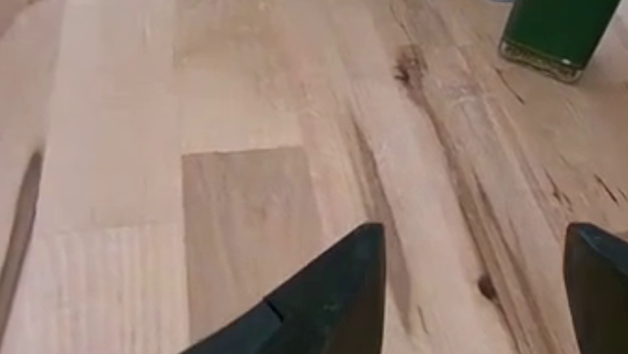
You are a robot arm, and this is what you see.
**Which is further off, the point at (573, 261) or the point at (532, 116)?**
the point at (532, 116)

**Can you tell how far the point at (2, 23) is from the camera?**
approx. 26.6 cm

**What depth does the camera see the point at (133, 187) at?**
approx. 21.7 cm

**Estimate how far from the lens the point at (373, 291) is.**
approx. 8.8 cm

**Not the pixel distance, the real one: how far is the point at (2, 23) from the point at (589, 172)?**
approx. 24.6 cm

